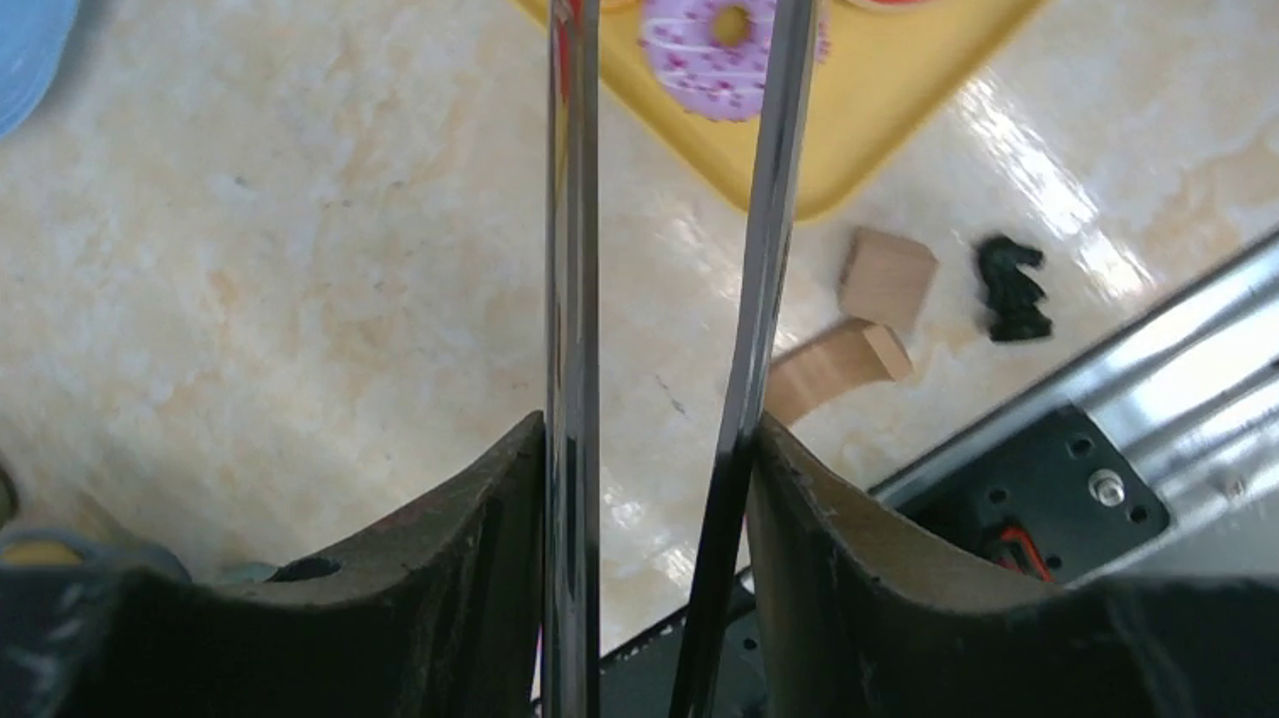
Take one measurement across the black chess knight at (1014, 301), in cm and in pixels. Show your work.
Real span: about 4.1 cm
Opposite edges: (1006, 236), (1020, 341)
Span in the image = sqrt((1020 - 1006)^2 + (341 - 236)^2) = 106 px
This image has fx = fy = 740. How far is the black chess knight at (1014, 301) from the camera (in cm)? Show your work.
Depth = focal length * real span / span in the image = 740 * 4.1 / 106 = 28.6 cm
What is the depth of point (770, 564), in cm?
10.8
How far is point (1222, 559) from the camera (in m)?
0.316
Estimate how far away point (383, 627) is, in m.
0.053
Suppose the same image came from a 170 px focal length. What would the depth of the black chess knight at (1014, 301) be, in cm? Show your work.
Depth = focal length * real span / span in the image = 170 * 4.1 / 106 = 6.6 cm
